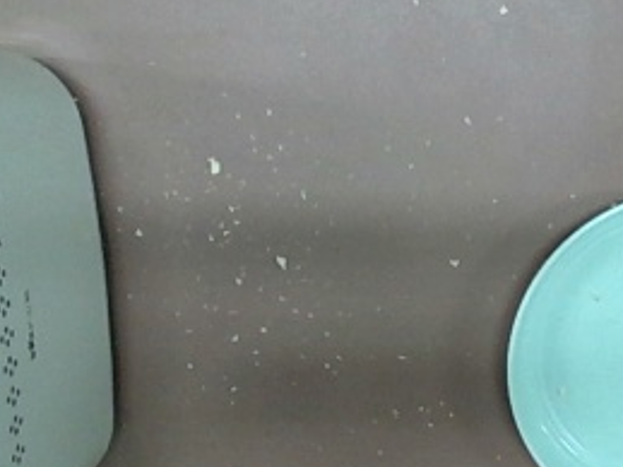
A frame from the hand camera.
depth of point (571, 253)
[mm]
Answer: About 505 millimeters.
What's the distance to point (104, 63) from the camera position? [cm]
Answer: Estimated at 52.8 centimeters.
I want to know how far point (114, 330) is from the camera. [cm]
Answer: Somewhere near 55.3 centimeters.
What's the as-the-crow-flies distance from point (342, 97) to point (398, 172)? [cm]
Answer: ~5.2 centimeters
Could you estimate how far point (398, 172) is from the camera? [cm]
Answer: Approximately 52.2 centimeters.
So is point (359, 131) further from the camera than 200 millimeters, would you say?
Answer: Yes.
